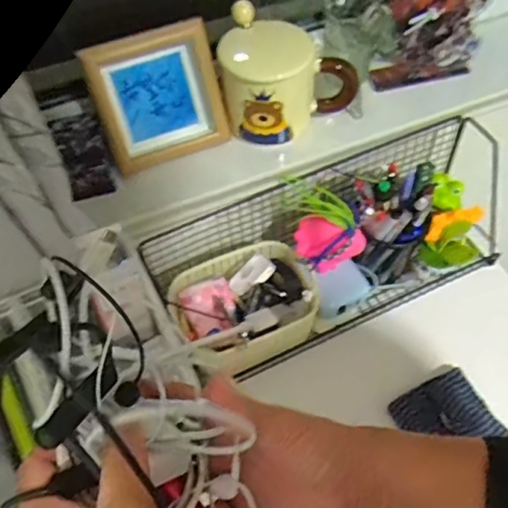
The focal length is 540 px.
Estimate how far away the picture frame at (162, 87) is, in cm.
52.5
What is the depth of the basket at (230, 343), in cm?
60.5
